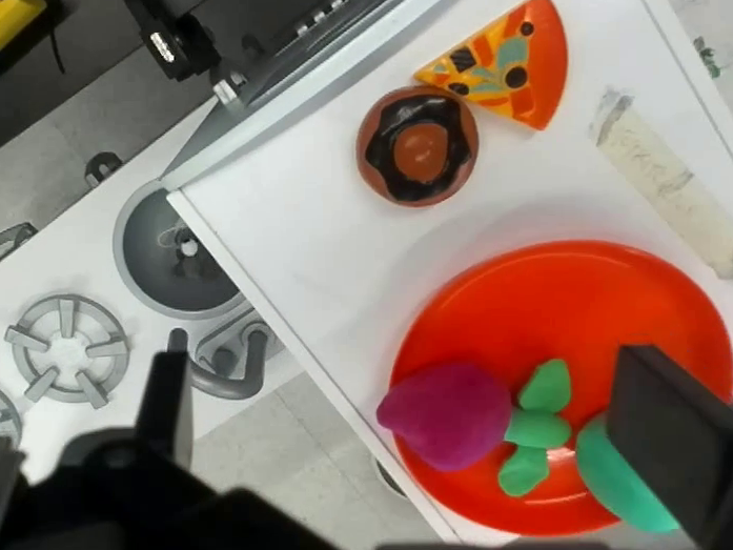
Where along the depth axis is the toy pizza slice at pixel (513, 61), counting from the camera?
roughly 38.0 cm
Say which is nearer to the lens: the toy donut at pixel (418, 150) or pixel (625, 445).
pixel (625, 445)
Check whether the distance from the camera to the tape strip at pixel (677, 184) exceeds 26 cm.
yes
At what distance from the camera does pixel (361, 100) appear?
roughly 39.8 cm
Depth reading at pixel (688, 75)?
roughly 40.3 cm
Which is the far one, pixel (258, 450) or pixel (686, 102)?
pixel (258, 450)
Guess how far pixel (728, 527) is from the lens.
roughly 9.7 cm
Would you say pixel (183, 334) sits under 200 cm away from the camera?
yes
